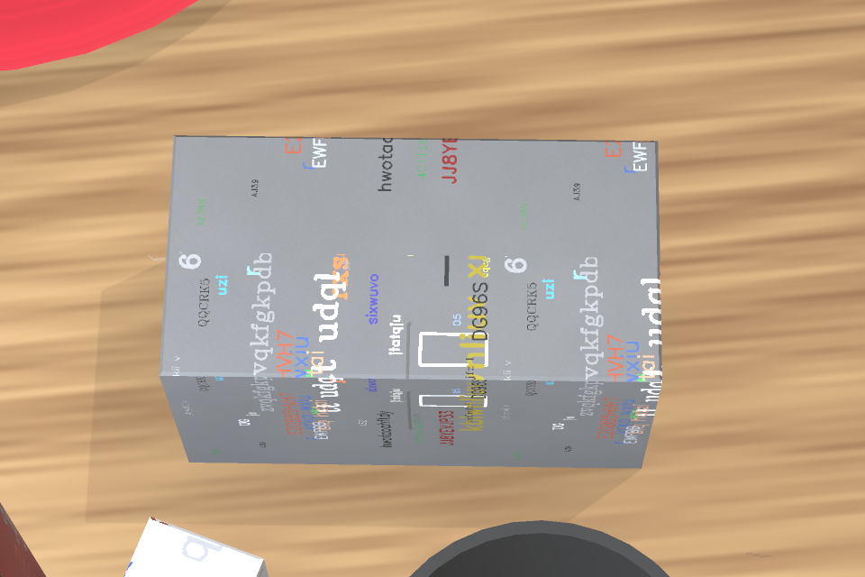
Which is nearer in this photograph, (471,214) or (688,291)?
(471,214)

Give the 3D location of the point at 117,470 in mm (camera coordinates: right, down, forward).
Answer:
(-85, 49, 658)

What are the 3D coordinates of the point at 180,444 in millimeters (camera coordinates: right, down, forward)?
(-68, 42, 660)

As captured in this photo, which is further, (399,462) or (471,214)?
(399,462)

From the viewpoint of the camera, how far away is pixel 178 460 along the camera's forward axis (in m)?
0.658

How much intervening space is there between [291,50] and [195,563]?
0.176 m

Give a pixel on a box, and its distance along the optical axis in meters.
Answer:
(413, 301), 0.596 meters

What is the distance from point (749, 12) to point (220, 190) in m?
0.183

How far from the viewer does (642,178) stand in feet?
1.994

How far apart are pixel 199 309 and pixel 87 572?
9.3 centimetres

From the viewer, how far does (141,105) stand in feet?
2.286

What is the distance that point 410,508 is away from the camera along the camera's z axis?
65.3 cm

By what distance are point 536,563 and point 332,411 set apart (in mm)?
73

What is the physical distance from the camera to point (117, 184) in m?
0.688

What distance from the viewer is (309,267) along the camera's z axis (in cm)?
60.0

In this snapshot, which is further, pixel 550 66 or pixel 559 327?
pixel 550 66

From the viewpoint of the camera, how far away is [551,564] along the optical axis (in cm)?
57.2

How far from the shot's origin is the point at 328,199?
60.6 cm
